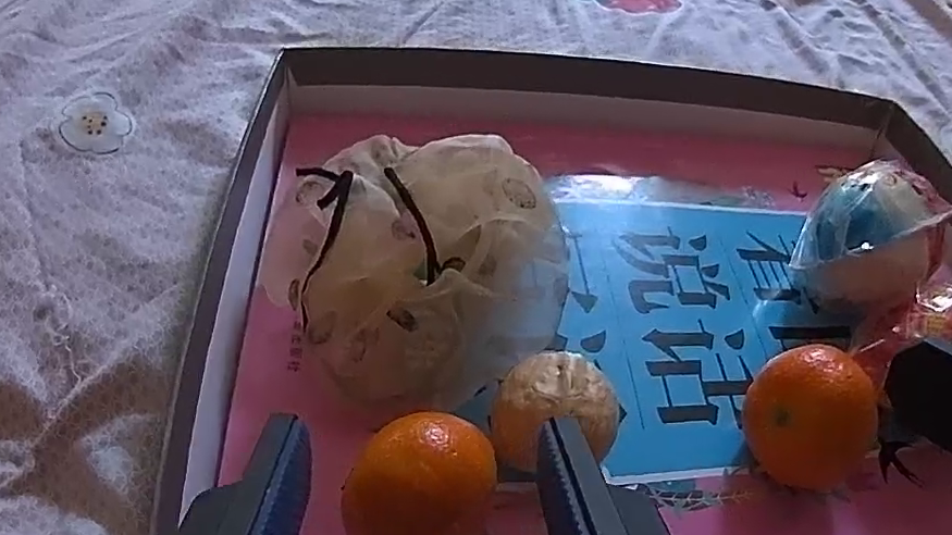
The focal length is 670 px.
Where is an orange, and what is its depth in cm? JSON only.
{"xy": [419, 492], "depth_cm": 12.8}
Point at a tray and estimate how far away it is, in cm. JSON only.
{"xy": [752, 148], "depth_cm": 28.3}
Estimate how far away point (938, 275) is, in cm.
23.0
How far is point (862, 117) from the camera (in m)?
0.282
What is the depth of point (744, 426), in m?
0.172
